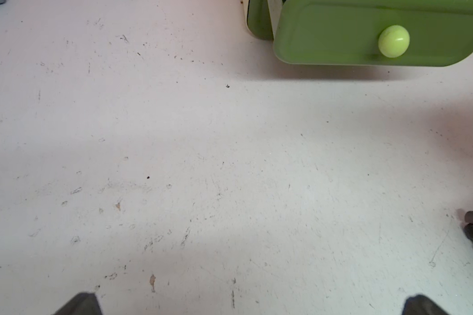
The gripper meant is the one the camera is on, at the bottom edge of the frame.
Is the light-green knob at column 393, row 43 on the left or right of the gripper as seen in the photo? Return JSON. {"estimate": "right"}
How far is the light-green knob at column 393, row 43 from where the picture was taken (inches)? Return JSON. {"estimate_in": 9.6}
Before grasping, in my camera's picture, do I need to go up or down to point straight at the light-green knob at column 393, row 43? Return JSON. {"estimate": "up"}
